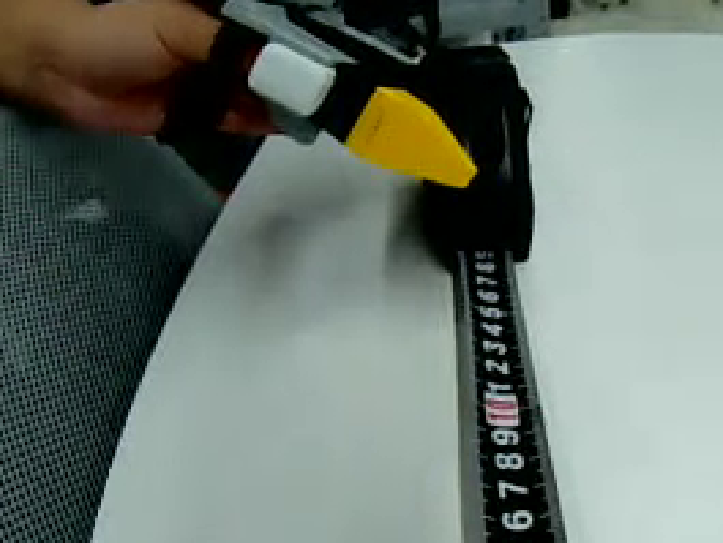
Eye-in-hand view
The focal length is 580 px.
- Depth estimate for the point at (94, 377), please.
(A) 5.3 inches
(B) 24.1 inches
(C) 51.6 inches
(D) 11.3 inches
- D
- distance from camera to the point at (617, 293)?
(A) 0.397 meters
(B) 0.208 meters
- B
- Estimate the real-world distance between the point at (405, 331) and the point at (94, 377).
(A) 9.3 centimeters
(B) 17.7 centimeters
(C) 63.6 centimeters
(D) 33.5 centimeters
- B
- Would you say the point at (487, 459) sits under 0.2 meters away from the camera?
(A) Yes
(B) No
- A
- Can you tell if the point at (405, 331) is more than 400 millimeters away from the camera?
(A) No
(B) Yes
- A
